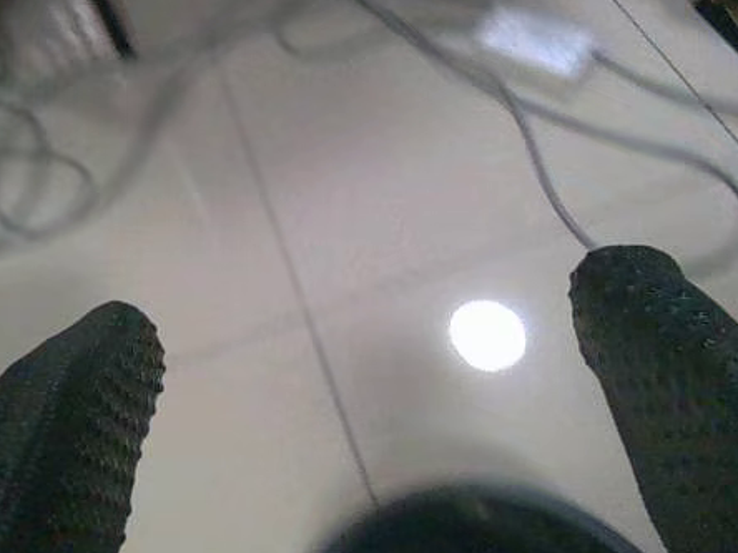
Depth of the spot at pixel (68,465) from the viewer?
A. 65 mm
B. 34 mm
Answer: A
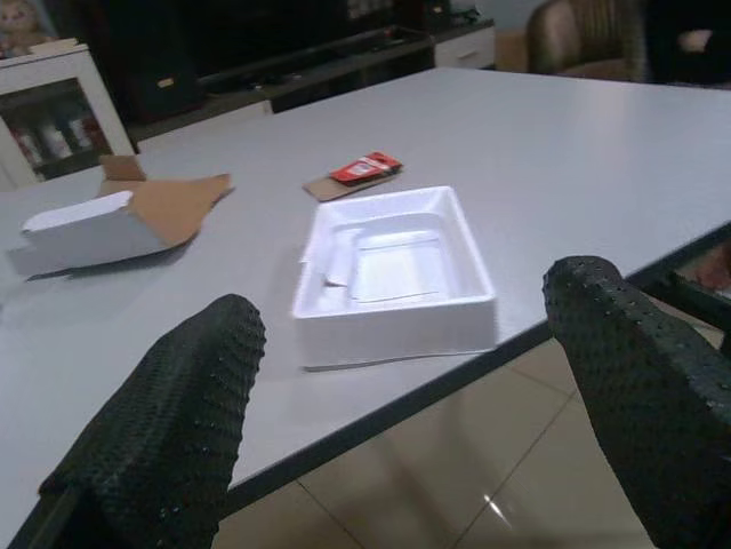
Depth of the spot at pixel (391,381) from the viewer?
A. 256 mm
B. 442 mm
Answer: A
